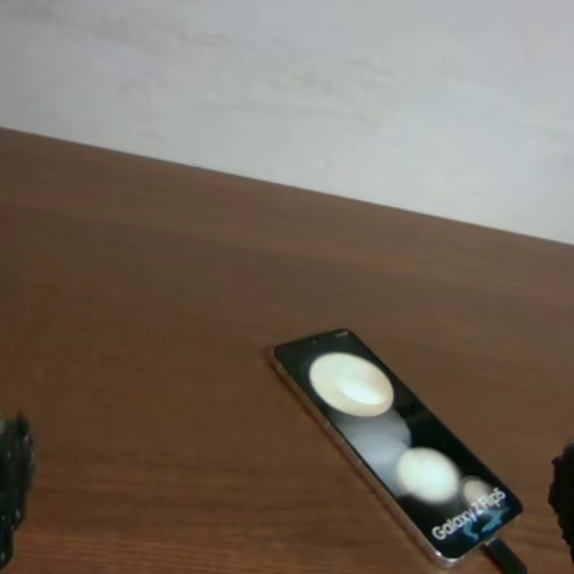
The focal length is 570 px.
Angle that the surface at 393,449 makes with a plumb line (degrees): 89
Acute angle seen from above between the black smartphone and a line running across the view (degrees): 54
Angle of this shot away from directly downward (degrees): 57
